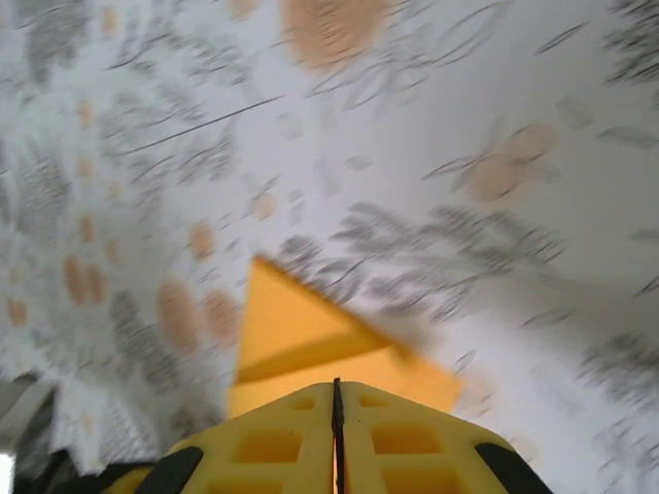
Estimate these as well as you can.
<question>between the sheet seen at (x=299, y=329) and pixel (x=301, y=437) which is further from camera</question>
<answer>I think the sheet seen at (x=299, y=329).</answer>
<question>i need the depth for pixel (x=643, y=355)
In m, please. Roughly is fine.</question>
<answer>0.09 m, roughly.</answer>
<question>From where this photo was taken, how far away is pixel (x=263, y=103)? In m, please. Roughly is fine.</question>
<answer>It's 0.15 m away.</answer>
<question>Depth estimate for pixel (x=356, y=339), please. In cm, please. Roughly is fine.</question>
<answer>Close to 14 cm.</answer>
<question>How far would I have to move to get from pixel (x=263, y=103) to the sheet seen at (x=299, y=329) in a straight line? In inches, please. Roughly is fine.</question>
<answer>Looks like 3 in.</answer>
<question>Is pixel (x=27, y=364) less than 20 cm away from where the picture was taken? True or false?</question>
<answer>False</answer>
